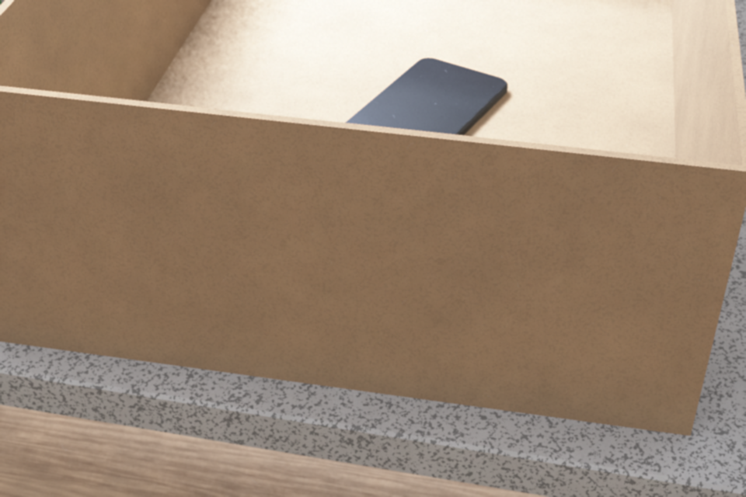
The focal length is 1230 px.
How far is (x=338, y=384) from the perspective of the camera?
26.94 inches

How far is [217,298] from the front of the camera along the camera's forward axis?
66.2cm

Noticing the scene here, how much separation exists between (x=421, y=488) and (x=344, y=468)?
10.6 centimetres

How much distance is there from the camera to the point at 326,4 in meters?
1.056

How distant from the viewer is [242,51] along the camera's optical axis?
987 mm

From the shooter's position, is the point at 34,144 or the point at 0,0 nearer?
the point at 34,144

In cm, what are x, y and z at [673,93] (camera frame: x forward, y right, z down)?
(94.3, 23.0, -11.9)

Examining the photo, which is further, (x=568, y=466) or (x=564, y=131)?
(x=564, y=131)

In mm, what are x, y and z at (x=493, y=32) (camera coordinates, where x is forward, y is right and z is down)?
(1019, 99, -179)

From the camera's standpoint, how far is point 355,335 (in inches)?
25.97

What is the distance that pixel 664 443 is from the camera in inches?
25.78

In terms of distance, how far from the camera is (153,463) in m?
1.630

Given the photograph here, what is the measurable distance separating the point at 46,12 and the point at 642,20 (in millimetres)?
526

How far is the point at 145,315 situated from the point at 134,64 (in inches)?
10.73

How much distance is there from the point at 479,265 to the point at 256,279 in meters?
0.119

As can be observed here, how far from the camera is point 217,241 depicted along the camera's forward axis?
638 millimetres

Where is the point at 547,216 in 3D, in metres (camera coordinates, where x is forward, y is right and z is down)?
(0.591, 0.084, -0.015)

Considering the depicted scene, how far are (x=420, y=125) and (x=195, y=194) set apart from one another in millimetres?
298

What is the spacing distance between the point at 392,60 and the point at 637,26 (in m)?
0.215

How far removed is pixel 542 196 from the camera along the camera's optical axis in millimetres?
585
